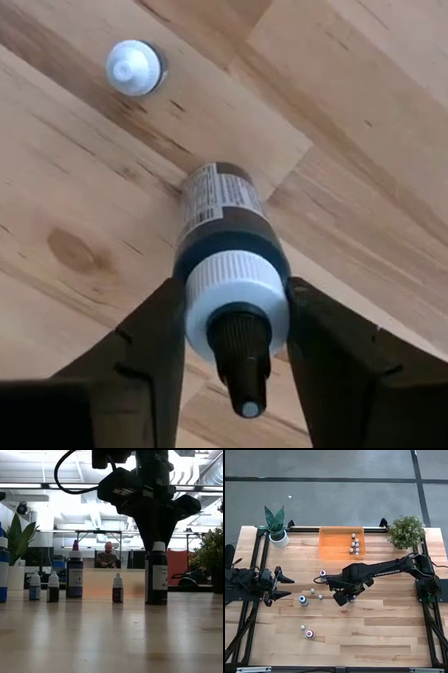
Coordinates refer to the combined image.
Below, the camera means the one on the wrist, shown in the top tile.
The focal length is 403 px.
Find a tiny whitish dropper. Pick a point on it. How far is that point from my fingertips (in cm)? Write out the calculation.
Where the fingertips would meet: at (238, 292), depth ~ 10.9 cm
Tiny whitish dropper: at (133, 65), depth ~ 12.4 cm
Ahead = object depth - fingertip depth = 12.4 - 10.9 = 1.5 cm
Right of the fingertips ~ -3.1 cm
Down from the fingertips ~ -6.8 cm
Straight-line distance = sqrt(ahead**2 + right**2 + down**2) = sqrt(1.5**2 + (-3.1)**2 + (-6.8)**2) = 7.6 cm
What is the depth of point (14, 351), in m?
0.223
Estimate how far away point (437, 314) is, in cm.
20.7
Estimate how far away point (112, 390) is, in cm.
4.4
